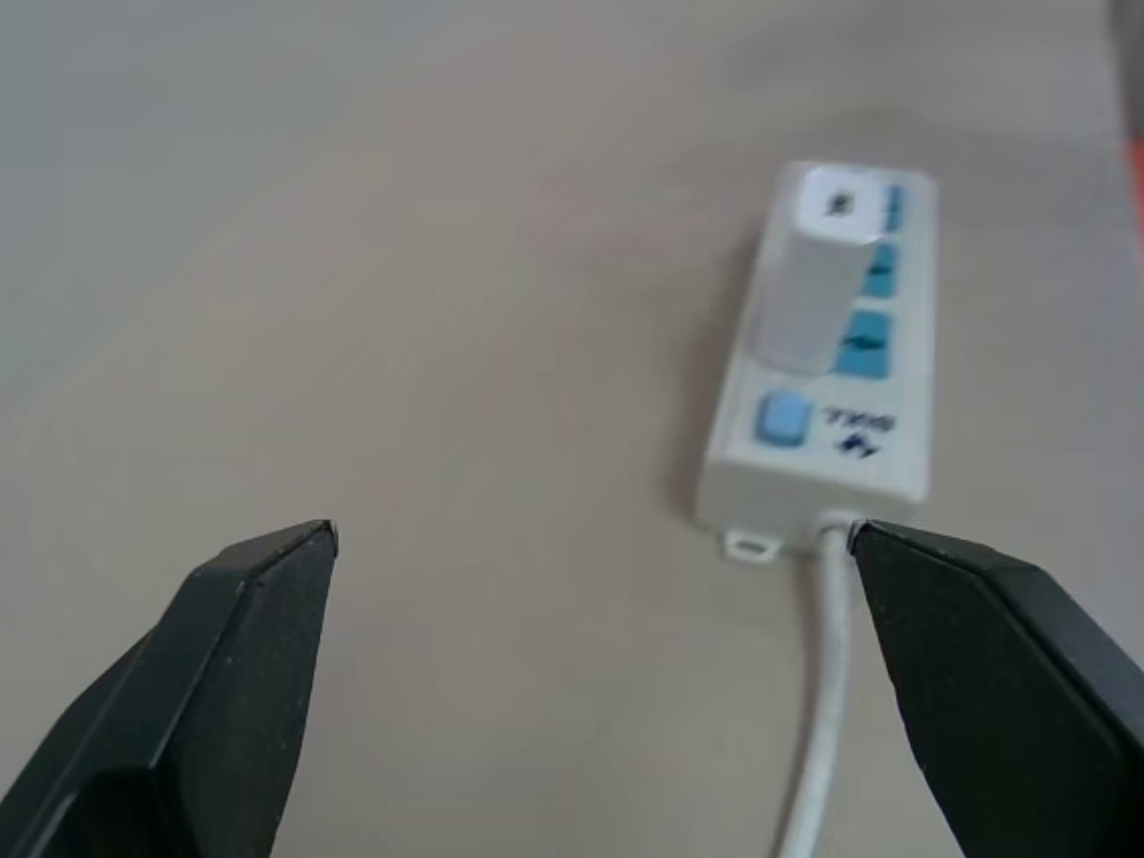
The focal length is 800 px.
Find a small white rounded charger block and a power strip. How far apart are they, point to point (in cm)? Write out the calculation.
Small white rounded charger block: at (840, 202), depth: about 20.7 cm
Power strip: at (804, 444), depth: about 21.4 cm
Difference across the image: about 6.4 cm
Depth difference = 21.4 - 20.7 = 0.7 cm
Total distance = sqrt(difference across the image^2 + depth difference^2) = sqrt(6.4^2 + 0.7^2) = 6.4 cm
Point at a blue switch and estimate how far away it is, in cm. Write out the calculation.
Location: (782, 411)
Edges: (757, 411), (806, 424)
Apparent size = sqrt((806 - 757)^2 + (424 - 411)^2) = 51 px
True size: about 1.3 cm
Depth = focal length * true size / apparent size = 800 * 1.3 / 51 = 20.4 cm
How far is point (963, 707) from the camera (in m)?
0.08
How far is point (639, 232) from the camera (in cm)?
34.8
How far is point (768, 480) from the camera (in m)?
0.22
